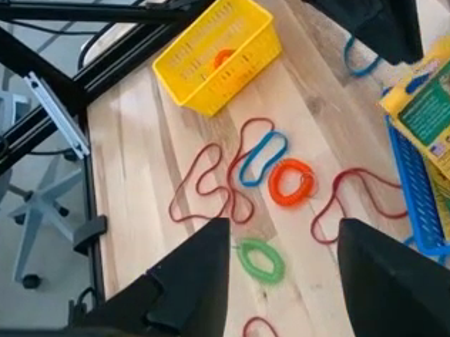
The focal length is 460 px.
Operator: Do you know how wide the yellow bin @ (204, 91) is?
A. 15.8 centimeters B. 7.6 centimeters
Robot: A.
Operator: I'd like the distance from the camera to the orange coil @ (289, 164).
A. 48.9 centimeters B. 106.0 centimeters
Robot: A.
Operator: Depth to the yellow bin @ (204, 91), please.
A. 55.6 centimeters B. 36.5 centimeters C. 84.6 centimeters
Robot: A.
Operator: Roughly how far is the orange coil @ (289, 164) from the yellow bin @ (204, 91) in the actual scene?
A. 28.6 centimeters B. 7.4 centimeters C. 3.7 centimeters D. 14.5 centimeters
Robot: D.
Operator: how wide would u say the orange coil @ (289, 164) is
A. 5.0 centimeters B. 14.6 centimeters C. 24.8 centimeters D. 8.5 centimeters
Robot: A.
